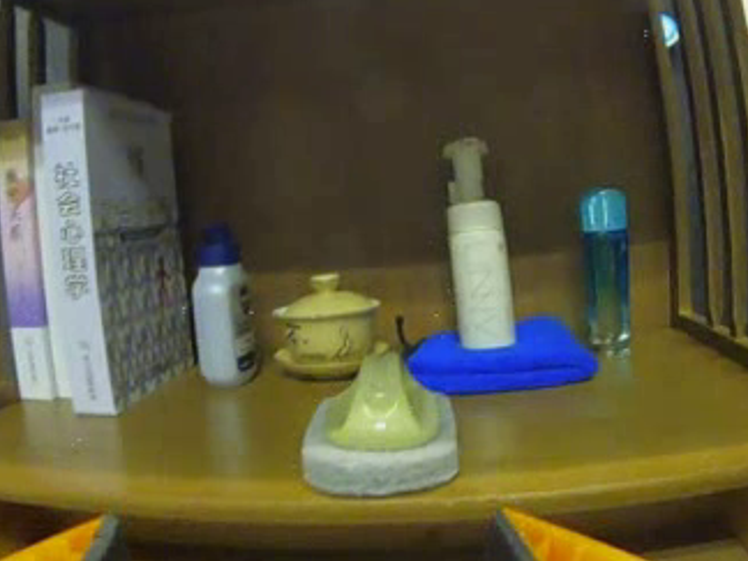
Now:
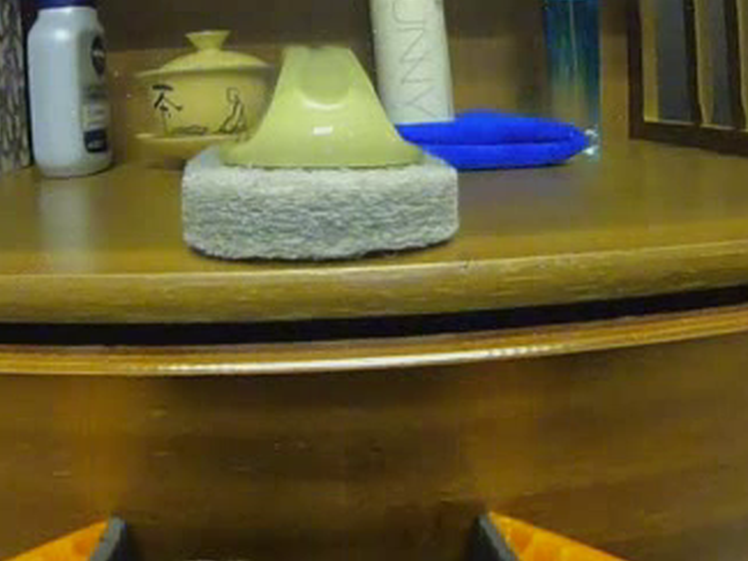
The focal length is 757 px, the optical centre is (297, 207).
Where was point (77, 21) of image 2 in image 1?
[227, 277]
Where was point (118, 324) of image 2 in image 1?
[266, 527]
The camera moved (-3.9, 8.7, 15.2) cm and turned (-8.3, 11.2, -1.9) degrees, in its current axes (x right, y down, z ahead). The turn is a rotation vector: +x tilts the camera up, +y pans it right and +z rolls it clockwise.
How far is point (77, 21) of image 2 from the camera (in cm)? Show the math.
In image 1: (227, 277)
Lens distortion: too large to triangulate
Estimated depth ~ 37.8 cm
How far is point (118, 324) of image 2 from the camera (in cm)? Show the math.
In image 1: (266, 527)
Lens distortion: too large to triangulate
Estimated depth ~ 17.6 cm
